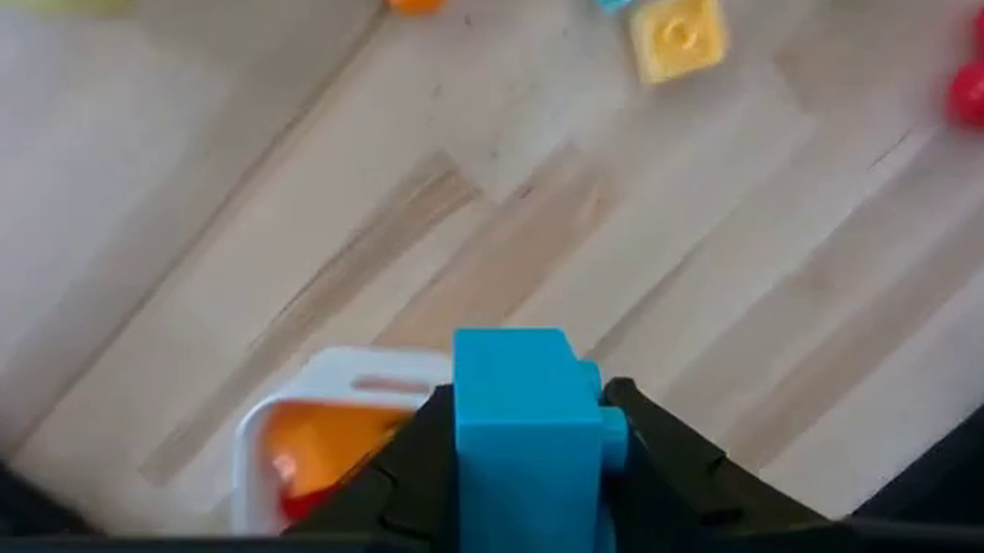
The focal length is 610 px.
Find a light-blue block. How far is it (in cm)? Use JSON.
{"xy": [540, 439], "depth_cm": 7.8}
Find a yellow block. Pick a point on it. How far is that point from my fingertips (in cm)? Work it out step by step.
Where the fingertips would meet: at (520, 407), depth ≈ 11.0 cm
Yellow block: at (677, 25), depth ≈ 26.2 cm
Forward = object depth − fingertip depth = 26.2 − 11.0 = 15.2 cm
Right of the fingertips ≈ 8.2 cm
Down from the fingertips ≈ -13.9 cm
Total distance = √(forward² + right² + down²) = √(15.2² + 8.2² + (-13.9)²) = 22.2 cm
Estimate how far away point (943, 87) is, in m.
0.29
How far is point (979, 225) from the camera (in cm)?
30.9
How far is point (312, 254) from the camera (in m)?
0.30
